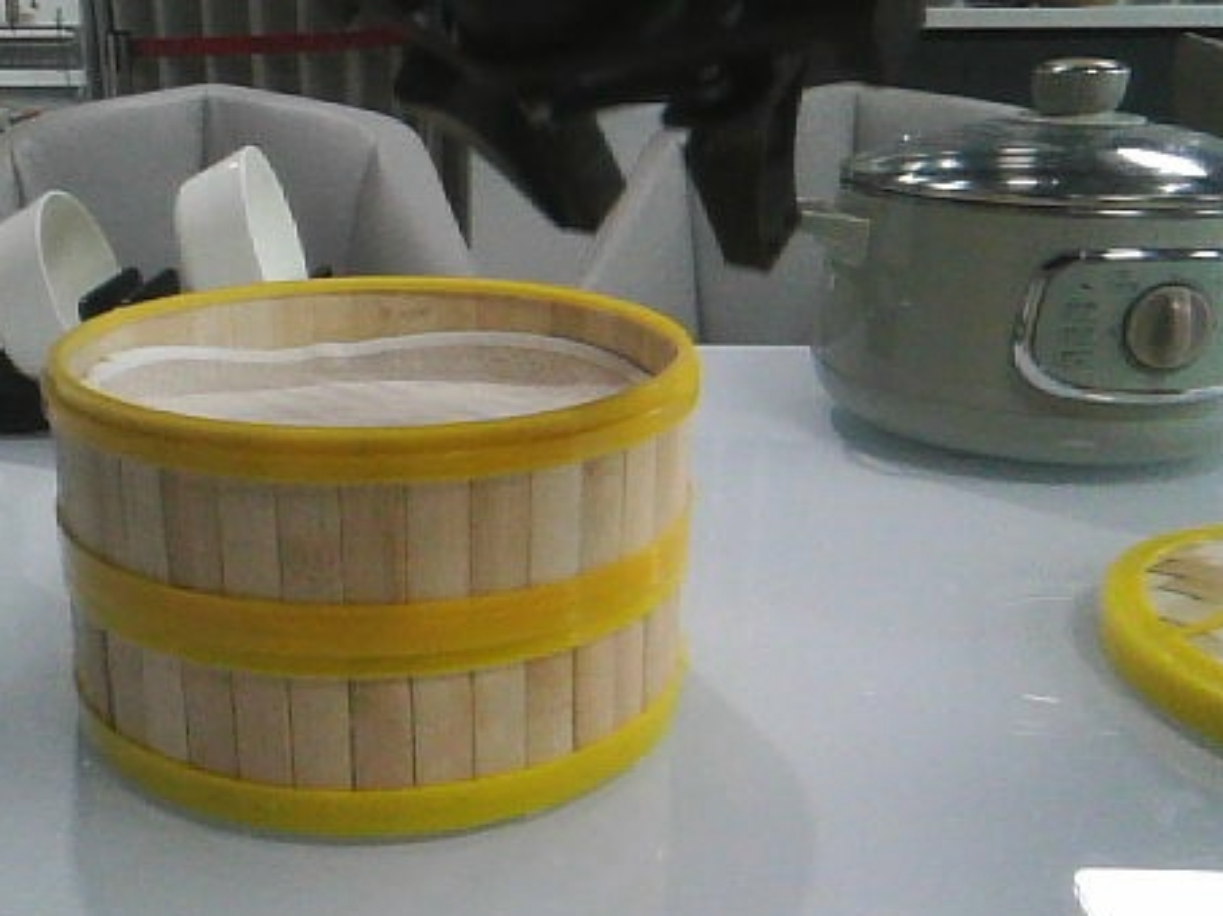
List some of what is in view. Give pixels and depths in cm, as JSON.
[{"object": "grey electric cooking pot", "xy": [1078, 282], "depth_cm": 62.8}]
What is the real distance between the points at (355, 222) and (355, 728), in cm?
75.4
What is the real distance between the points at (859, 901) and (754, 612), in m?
0.192
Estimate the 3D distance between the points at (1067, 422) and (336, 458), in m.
0.449
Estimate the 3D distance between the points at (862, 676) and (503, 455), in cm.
20.5
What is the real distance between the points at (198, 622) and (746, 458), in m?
0.436
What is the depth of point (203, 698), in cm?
39.4
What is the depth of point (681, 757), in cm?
45.0
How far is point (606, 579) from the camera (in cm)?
39.4
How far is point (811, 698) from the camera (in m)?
0.486
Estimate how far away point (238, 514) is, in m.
0.364
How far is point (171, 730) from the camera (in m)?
0.405
